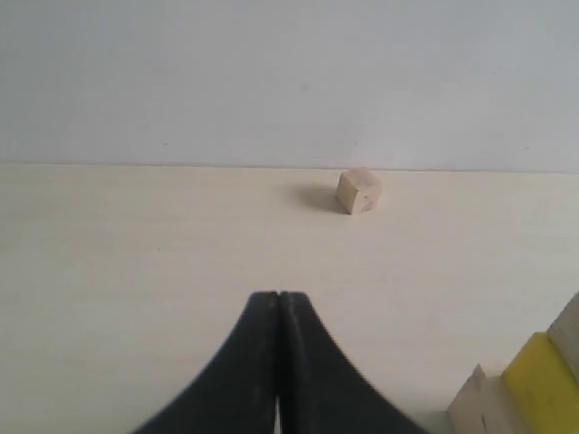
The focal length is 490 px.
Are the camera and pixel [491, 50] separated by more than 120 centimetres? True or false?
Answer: false
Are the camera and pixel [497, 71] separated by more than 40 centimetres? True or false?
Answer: true
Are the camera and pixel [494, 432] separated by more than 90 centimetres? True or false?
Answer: false
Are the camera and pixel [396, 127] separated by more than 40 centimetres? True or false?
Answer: true
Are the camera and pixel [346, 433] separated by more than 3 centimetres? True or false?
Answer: true
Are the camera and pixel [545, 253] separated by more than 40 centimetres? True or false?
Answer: true
